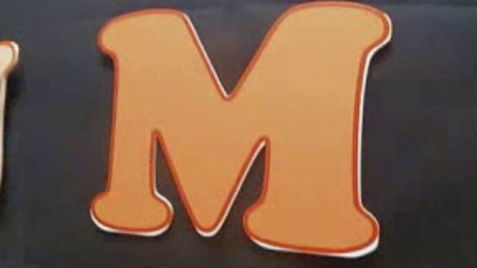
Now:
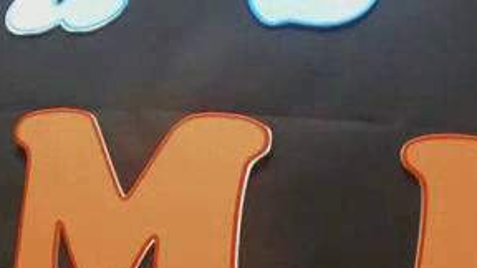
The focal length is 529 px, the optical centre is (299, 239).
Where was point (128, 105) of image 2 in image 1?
[223, 1]
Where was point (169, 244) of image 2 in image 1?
[281, 145]
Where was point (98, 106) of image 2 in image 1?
[190, 5]
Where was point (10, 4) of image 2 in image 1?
out of view
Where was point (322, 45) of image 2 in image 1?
out of view
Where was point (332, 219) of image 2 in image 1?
[465, 114]
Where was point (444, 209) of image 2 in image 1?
out of view
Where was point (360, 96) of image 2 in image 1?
out of view
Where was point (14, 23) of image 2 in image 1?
out of view
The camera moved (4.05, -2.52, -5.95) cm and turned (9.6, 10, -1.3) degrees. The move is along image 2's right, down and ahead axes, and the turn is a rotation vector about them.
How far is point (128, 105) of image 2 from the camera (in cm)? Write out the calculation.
Match in image 1: (223, 1)
Lens distortion: too large to triangulate
Depth ≈ 63.9 cm
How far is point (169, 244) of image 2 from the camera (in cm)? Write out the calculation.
Match in image 1: (281, 145)
Lens distortion: too large to triangulate
Depth ≈ 60.7 cm
